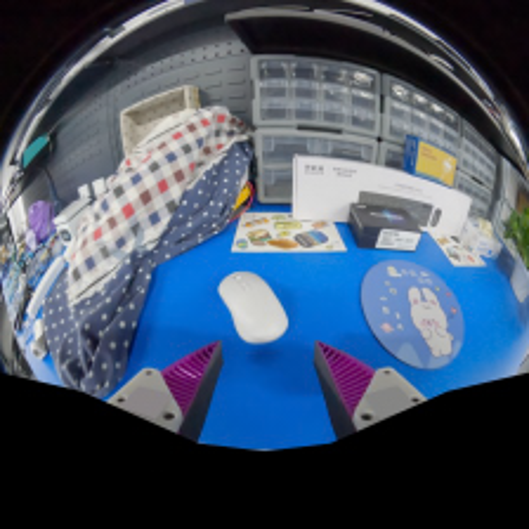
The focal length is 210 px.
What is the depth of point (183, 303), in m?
0.280
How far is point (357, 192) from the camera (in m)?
0.383
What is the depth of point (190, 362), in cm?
11.7
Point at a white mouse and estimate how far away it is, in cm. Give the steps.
Location: (258, 317)
Endpoints: (232, 316), (275, 296)
Apparent size = sqrt((275 - 232)**2 + (316 - 296)**2) = 47 px
True size ~ 5.8 cm
Depth = focal length * true size / apparent size = 210 * 5.8 / 47 = 25.9 cm
